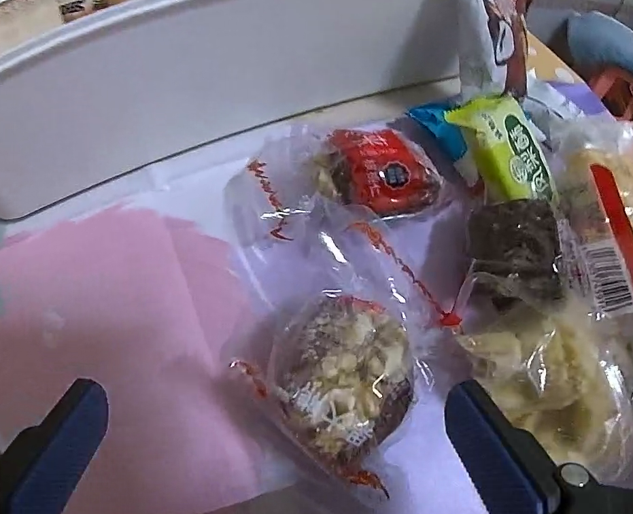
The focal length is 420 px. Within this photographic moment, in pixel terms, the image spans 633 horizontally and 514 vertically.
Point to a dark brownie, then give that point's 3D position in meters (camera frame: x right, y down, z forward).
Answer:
[512,243], at (0.077, -0.006, 0.150)

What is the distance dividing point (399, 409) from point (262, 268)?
0.076 meters

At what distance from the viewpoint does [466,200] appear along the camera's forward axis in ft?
0.621

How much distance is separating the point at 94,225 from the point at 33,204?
0.109ft

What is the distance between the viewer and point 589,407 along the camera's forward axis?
0.116 metres

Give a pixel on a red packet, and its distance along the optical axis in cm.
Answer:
(383,175), 15.3 cm

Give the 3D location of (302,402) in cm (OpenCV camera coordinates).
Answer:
(-0.3, 3.9, 10.8)

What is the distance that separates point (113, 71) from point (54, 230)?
81 millimetres

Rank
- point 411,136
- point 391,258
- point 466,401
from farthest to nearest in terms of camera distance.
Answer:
point 411,136, point 391,258, point 466,401

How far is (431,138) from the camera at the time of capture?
20.3 cm

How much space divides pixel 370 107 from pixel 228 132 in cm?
7.8

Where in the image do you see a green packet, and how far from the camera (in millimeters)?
(512,147), 170 millimeters

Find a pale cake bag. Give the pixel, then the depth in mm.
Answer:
(553, 385), 121 mm

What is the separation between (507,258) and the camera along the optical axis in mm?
147

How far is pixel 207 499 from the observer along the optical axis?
0.121 meters

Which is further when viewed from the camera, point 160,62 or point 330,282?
point 330,282

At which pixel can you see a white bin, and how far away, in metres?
(173, 79), 0.143 metres

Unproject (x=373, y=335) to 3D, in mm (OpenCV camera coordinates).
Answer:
(18, 24, 125)

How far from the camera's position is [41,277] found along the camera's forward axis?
0.496ft

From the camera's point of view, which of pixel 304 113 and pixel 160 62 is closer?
pixel 160 62

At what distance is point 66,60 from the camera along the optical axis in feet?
0.359

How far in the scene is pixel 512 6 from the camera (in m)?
0.163
